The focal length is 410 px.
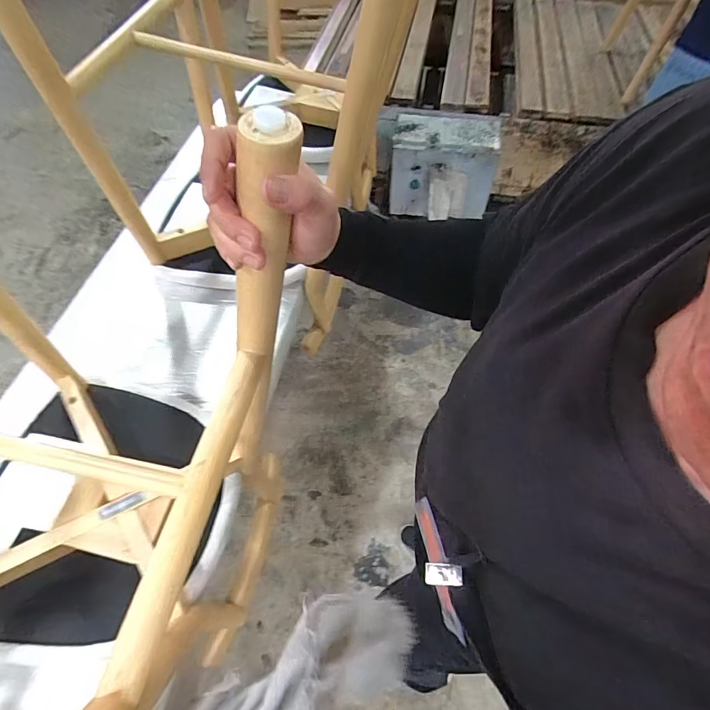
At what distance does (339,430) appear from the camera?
150.5 cm

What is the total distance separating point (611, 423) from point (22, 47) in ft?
2.705

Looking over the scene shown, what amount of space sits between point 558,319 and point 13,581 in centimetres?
78.3

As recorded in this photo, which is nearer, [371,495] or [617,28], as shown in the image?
[371,495]

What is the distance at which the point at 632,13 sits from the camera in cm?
166.5

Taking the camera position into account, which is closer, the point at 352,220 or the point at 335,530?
the point at 352,220

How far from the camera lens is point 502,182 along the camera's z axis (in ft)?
5.538

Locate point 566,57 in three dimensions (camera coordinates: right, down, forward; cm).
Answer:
(83.1, -116.9, 162.2)

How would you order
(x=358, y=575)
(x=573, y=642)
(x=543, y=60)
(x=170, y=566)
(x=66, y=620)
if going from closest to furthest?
(x=573, y=642) → (x=170, y=566) → (x=66, y=620) → (x=358, y=575) → (x=543, y=60)

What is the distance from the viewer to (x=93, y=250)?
2.109 metres

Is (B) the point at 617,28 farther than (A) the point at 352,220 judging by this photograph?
Yes

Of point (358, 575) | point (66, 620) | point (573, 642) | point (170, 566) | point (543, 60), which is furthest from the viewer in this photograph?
point (543, 60)

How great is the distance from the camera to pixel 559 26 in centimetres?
164.5

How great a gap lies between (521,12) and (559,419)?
7.736ft

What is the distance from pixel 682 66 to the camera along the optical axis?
1.209m

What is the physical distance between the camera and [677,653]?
0.161 meters

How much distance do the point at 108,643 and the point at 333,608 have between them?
0.369 m

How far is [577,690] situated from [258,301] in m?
0.321

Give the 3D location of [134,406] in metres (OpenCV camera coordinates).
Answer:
(-0.397, 0.093, 0.743)

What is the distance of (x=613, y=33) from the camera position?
1680 mm

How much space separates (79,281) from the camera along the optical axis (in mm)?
2066

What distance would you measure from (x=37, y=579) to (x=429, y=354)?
52.90 inches

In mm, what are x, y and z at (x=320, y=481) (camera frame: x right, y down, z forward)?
(-117, 433, 1412)
